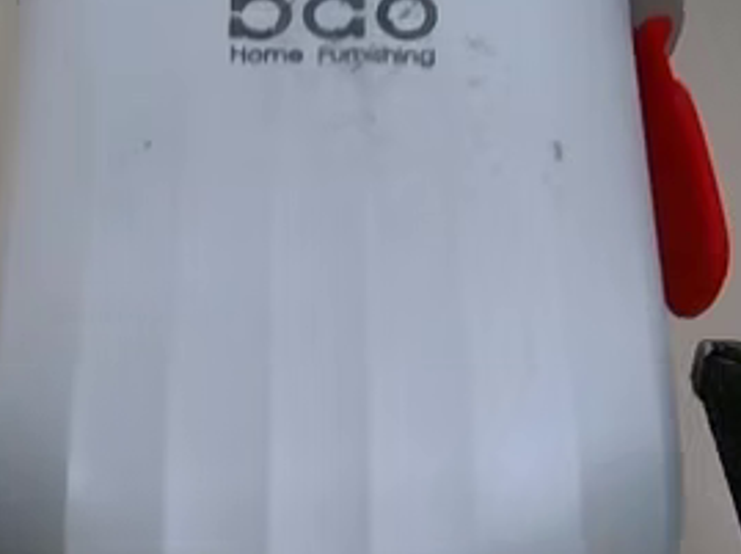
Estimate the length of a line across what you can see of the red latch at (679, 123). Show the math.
True size ≈ 3.2 cm
Opposite edges: (667, 21), (702, 311)
Size in the image = √((702 - 667)² + (311 - 21)²) = 292 px
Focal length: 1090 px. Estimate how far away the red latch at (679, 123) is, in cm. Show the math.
Distance from the camera = focal length × true size / size in the image = 1090 × 3.2 / 292 = 11.9 cm
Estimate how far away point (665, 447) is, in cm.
8.6
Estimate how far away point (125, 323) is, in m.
0.088
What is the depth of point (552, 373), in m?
0.084
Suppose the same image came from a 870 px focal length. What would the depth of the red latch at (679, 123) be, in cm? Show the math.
Distance from the camera = focal length × true size / size in the image = 870 × 3.2 / 292 = 9.5 cm
